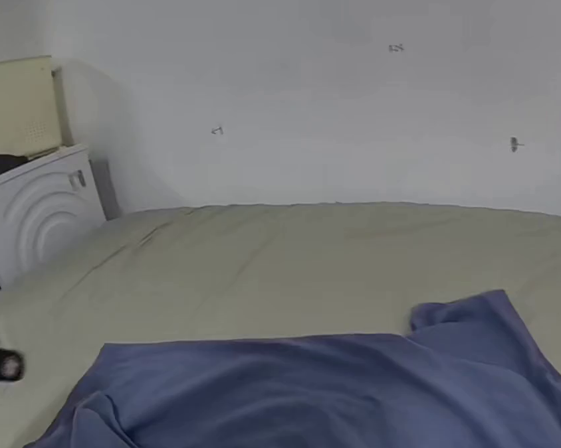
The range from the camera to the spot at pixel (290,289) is 24.9 inches.
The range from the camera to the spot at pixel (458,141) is 41.0 inches.
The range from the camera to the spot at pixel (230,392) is 15.5 inches.
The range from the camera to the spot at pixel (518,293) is 19.7 inches.
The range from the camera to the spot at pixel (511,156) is 38.6 inches.
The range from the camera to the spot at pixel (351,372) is 15.2 inches.
